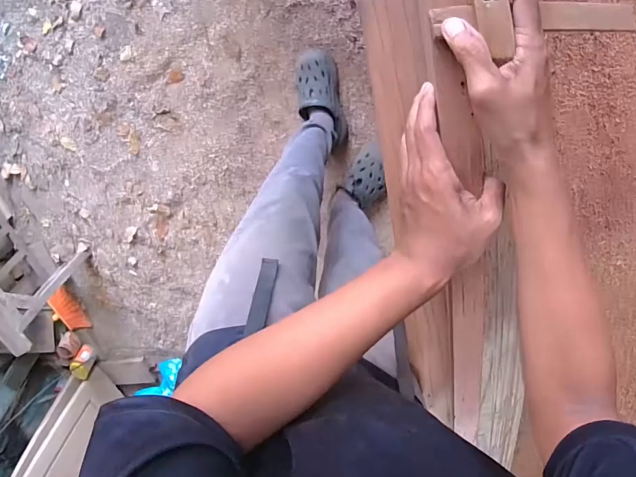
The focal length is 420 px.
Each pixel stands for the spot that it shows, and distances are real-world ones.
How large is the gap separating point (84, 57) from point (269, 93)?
0.712 meters

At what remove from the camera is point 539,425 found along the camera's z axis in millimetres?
332

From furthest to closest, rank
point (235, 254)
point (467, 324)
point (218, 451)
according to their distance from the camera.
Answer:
1. point (235, 254)
2. point (467, 324)
3. point (218, 451)

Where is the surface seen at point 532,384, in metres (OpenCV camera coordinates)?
(0.195, 0.137, 0.337)

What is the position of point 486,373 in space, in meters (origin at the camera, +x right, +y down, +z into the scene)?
(0.263, 0.216, 0.608)

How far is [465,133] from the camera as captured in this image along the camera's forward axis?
0.335 m

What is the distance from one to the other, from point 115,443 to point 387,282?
0.247 meters

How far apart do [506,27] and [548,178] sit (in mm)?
119

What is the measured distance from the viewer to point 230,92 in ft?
3.961

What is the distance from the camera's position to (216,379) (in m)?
0.287

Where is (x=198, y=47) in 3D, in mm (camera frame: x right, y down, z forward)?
(-369, -569, 1143)

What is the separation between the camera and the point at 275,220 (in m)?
0.706

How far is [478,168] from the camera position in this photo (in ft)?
1.140

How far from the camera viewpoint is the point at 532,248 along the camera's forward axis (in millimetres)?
302

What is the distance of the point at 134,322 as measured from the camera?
1.783 metres

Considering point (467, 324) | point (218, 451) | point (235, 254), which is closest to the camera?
point (218, 451)

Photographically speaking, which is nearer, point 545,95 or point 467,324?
point 545,95

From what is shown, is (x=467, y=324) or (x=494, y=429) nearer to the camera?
(x=467, y=324)

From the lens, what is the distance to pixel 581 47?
42.2 cm

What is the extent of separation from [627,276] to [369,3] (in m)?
0.541

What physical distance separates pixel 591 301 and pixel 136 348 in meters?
1.982

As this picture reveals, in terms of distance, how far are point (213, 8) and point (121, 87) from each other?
423 millimetres

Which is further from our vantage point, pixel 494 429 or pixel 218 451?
pixel 494 429
